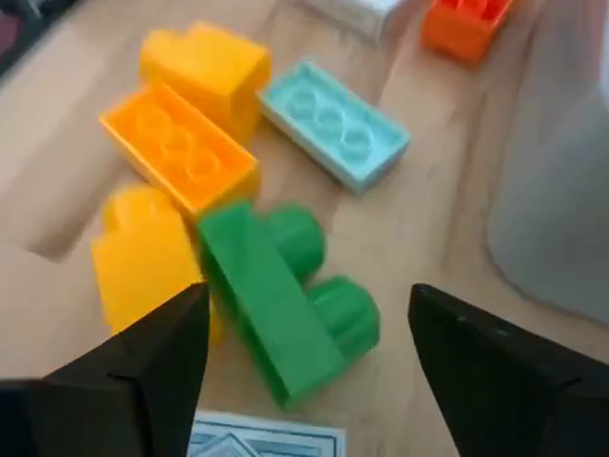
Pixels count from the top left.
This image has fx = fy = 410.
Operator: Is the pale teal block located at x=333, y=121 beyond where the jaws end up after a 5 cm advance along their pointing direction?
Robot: Yes.
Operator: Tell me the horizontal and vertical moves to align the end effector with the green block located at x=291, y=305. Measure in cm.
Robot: 0.6 left, then 0.7 down
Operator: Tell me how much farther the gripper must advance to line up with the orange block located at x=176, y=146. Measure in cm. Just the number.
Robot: 6.4
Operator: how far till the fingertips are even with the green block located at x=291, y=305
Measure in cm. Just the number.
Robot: 0.9
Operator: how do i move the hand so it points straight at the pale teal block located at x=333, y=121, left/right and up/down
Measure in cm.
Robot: 1.4 right, then 3.8 up
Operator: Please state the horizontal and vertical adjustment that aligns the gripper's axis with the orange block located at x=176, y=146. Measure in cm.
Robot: 4.8 left, then 3.0 up
